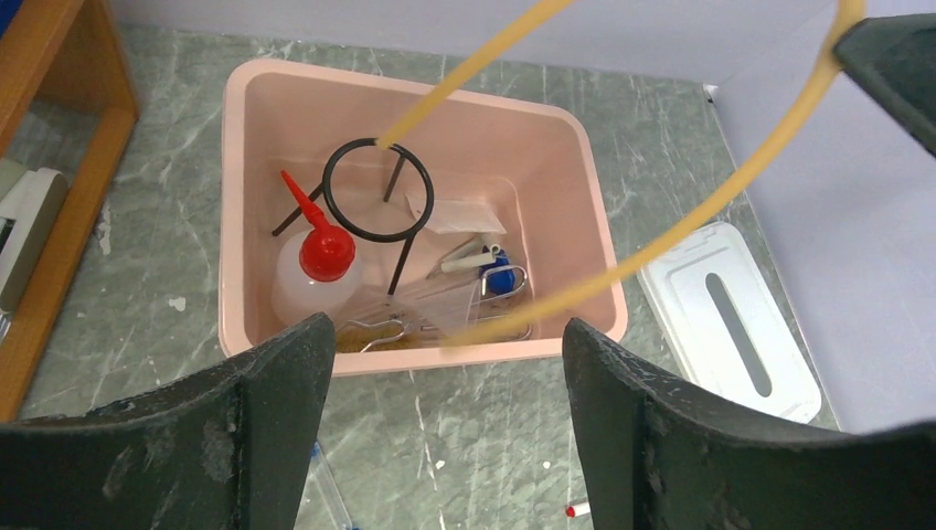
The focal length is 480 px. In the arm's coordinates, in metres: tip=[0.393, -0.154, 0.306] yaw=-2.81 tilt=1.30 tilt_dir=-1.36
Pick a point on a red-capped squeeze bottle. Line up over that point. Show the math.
Red-capped squeeze bottle: pixel (317, 282)
Spot straight below the gripper: (317, 409)
Error right in the picture ≈ -0.024 m
Error up in the picture ≈ 0.071 m
Picture right, in the arm's axes = (cos(yaw), sin(yaw)) = (cos(-2.81), sin(-2.81)) = (-0.946, -0.326)
Picture up, in the arm's axes = (-sin(yaw), cos(yaw)) = (0.326, -0.946)
Move = error right × picture right + error up × picture up = -0.024 × (-0.946, -0.326) + 0.071 × (0.326, -0.946) = (0.046, -0.059) m
Goal = tip + move = (0.393, -0.154) + (0.046, -0.059) = (0.439, -0.213) m
Distance to move = √(0.046² + (-0.059)²) = 0.075 m
Already lined up (within 0.02 m)? 0.075 ≥ 0.02, so no
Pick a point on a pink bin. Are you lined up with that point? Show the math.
Pink bin: pixel (501, 148)
Spot straight below the gripper: (317, 409)
Error right in the picture ≈ 0.126 m
Error up in the picture ≈ 0.235 m
Picture right, in the arm's axes = (cos(yaw), sin(yaw)) = (cos(-2.81), sin(-2.81)) = (-0.946, -0.326)
Picture up, in the arm's axes = (-sin(yaw), cos(yaw)) = (0.326, -0.946)
Move = error right × picture right + error up × picture up = 0.126 × (-0.946, -0.326) + 0.235 × (0.326, -0.946) = (-0.043, -0.263) m
Goal = tip + move = (0.393, -0.154) + (-0.043, -0.263) = (0.350, -0.417) m
Distance to move = √((-0.043)² + (-0.263)²) = 0.266 m
Lined up (within 0.02 m)? 0.266 ≥ 0.02, so no
